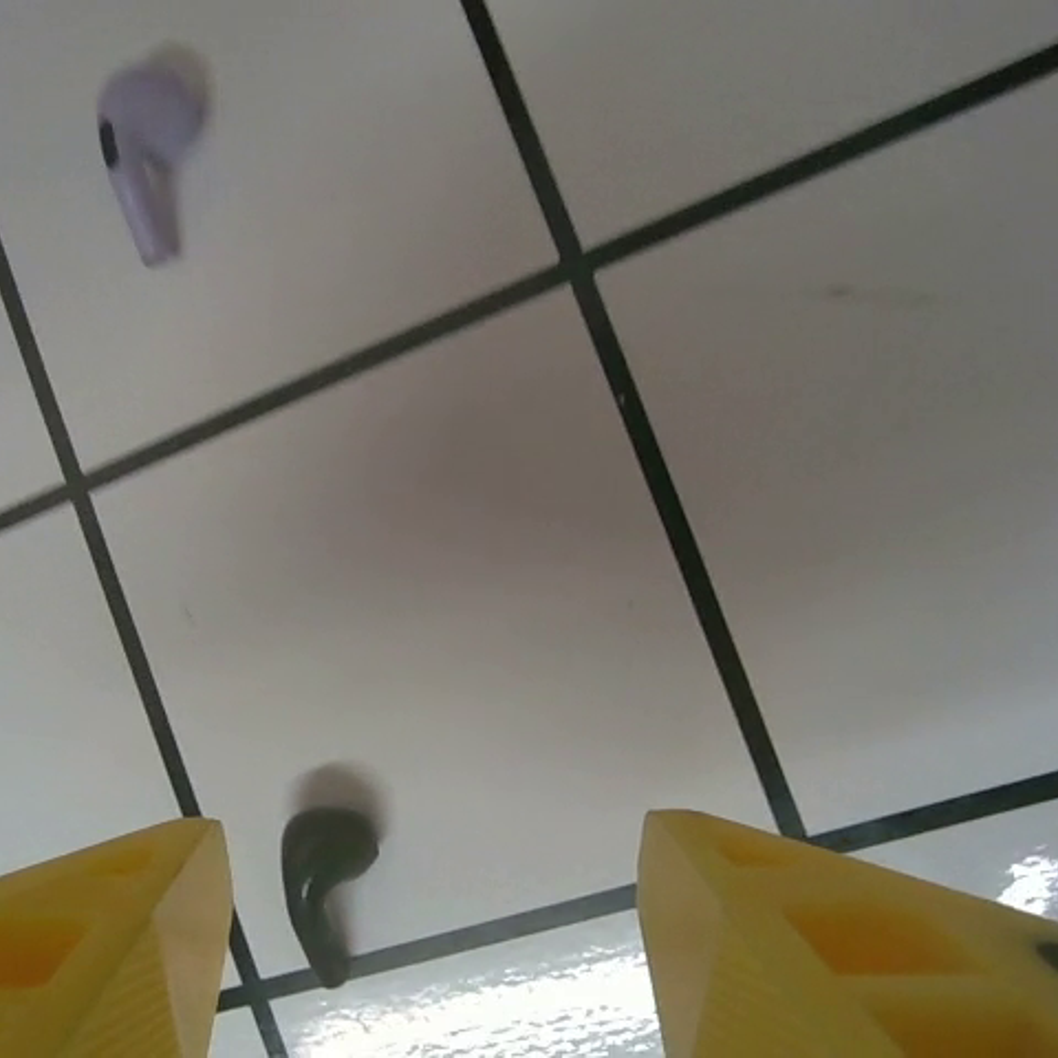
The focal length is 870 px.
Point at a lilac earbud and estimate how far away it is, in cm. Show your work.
Pixel: (142, 148)
Edge pixels: (128, 225), (159, 63)
Span in pixels = √((159 − 128)² + (225 − 63)²) = 165 px
Actual span ≈ 3.0 cm
Depth = focal length × actual span ÷ span in pixels = 870 × 3.0 ÷ 165 = 15.8 cm
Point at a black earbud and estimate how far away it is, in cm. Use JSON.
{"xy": [327, 869], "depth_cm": 14.9}
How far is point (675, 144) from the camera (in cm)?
13.7
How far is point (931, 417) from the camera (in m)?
0.130
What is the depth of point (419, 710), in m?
0.151
